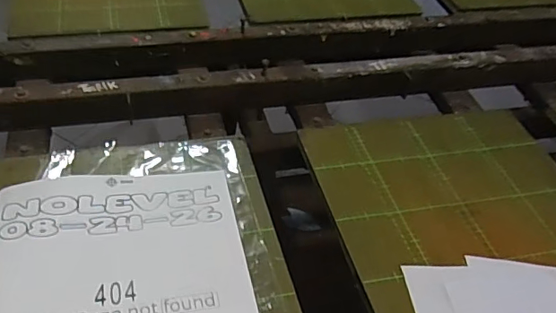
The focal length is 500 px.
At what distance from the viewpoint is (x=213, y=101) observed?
33.10 inches

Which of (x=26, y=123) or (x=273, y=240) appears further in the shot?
(x=26, y=123)

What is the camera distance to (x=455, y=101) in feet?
3.15

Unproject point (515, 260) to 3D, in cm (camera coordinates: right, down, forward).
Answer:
(31.8, 14.2, 70.7)

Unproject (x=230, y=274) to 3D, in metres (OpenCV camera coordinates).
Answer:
(-0.061, 0.149, 0.625)

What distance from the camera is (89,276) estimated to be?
1.951ft

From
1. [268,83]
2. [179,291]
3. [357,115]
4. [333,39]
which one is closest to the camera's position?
[179,291]

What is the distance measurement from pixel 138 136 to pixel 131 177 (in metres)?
0.46

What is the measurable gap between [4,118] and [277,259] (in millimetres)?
514

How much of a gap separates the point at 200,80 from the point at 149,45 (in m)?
0.14

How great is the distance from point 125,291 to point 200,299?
0.09 meters

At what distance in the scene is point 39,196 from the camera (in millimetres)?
652

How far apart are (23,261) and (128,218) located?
140 mm

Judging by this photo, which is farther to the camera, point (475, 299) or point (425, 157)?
point (425, 157)

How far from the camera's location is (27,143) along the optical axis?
2.461ft

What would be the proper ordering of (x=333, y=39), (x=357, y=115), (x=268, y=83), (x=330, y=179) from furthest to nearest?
(x=357, y=115)
(x=333, y=39)
(x=268, y=83)
(x=330, y=179)

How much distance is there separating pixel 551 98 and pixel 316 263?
29.25 inches

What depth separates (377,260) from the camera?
2.212 ft

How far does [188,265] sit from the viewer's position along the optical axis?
63.1 centimetres

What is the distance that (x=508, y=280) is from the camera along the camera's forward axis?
0.67 meters

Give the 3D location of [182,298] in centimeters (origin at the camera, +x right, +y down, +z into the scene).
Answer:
(-11.6, 17.1, 59.3)

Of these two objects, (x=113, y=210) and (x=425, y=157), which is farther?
(x=425, y=157)

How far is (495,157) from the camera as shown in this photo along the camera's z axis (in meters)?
0.83
